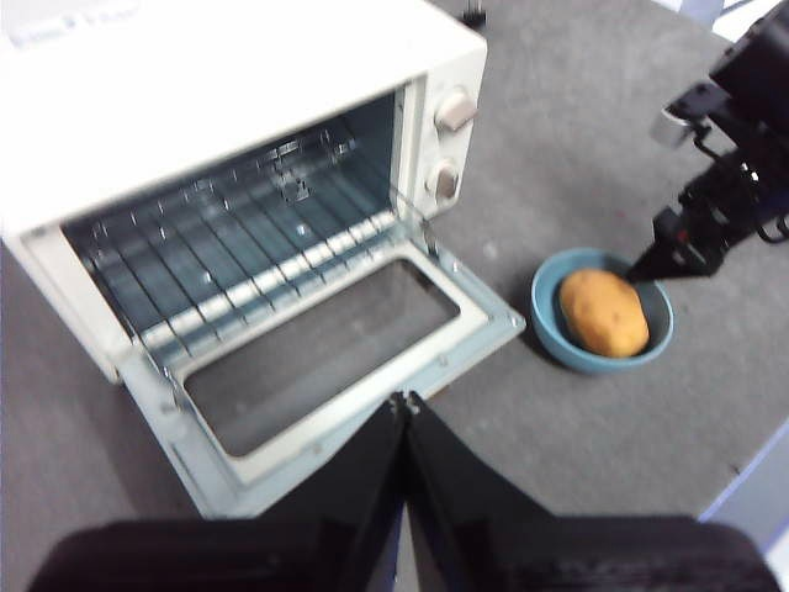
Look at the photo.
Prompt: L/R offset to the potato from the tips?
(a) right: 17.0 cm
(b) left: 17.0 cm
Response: a

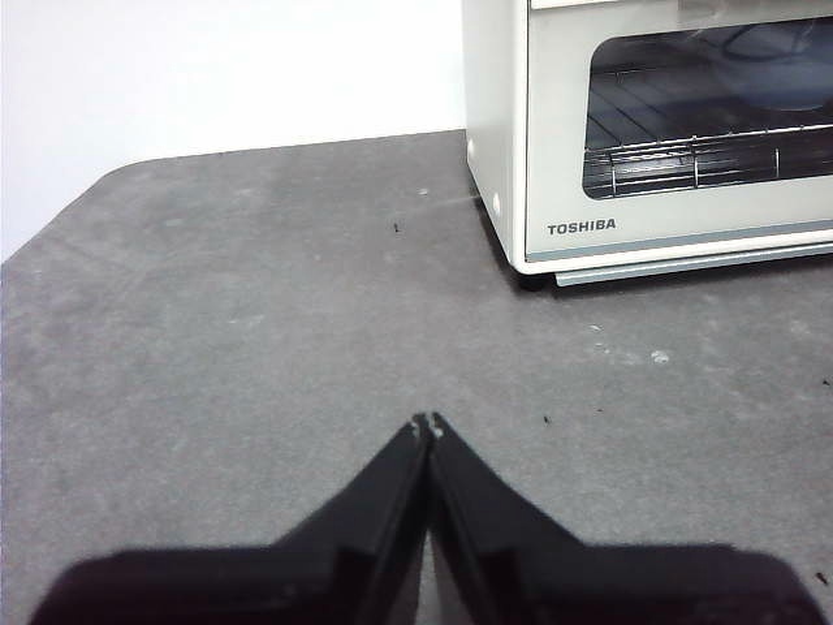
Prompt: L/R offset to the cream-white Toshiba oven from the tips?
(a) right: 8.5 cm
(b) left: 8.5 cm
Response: a

